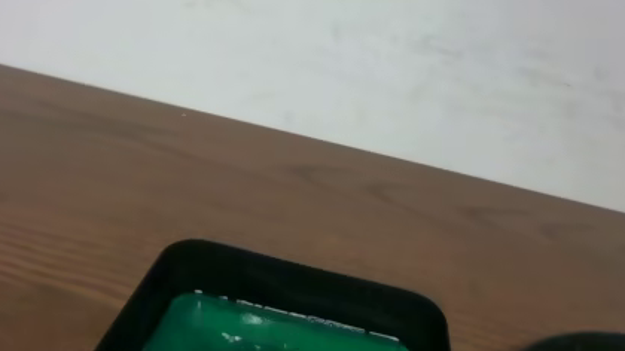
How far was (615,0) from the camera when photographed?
519mm

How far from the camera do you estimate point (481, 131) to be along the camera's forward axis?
1.947 feet

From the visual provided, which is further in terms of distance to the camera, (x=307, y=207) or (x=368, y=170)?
(x=368, y=170)

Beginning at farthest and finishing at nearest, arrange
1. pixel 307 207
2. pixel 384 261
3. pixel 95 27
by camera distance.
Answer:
pixel 95 27 > pixel 307 207 > pixel 384 261

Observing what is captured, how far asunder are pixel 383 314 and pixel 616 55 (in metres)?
0.43

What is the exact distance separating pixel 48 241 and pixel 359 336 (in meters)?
0.23

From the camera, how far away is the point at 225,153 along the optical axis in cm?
53.1

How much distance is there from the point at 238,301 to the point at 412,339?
0.398 feet

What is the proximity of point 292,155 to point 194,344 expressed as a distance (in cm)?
30.4

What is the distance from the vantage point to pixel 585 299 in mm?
428

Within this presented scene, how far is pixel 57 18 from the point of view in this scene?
591 millimetres

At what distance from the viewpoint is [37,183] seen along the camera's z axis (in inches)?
16.34

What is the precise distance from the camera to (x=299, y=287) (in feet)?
1.06

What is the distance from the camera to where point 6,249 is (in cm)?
33.9

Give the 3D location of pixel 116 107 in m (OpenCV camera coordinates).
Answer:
(-0.228, -0.078, 0.577)

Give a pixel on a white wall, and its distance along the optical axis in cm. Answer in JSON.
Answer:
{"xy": [444, 46], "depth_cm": 55.7}

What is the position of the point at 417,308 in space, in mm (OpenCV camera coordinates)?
(69, 88, 310)

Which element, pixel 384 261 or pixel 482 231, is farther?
pixel 482 231
